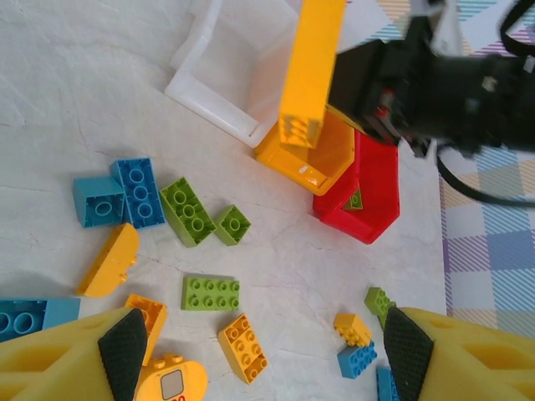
1. Suppose the image is cut down the middle and the two halves trade places. Would the blue brick at (135, 175) then sit in the left-hand half?
a: no
b: yes
a
2. If you stuck a marker halfway between the blue lego at (99, 195) and the green square at (205, 292), which side of the marker would the blue lego at (99, 195) be on, left or right?
a: left
b: right
a
3. If the gripper ignored the item closer to the image's top edge, which of the blue brick at (135, 175) or the green square at (205, 292) would it pick?
a: the blue brick
b: the green square
b
4. Which way should the blue brick at (135, 175) slide to reach the nearer side edge of the photo, right or left?
a: right
b: left
b
5. Which half of the picture (right or left) would you mask so that the blue lego at (99, 195) stays visible?
a: right
b: left
a
6. If y increases upward from the bottom of the image, is the y of the green square at (205, 292) minus the y of the blue lego at (99, 195) negative or positive?
a: positive
b: negative
b
